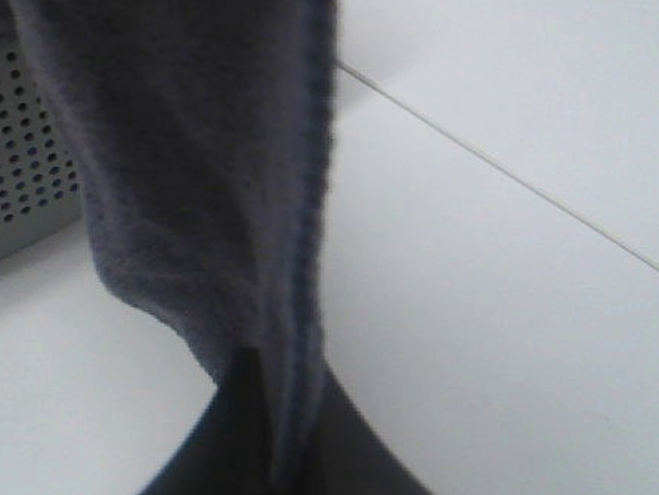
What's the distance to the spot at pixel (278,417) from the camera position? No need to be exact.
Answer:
10 cm
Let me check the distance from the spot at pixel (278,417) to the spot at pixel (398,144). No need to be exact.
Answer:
41 cm
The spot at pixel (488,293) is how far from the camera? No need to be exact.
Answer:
43 cm
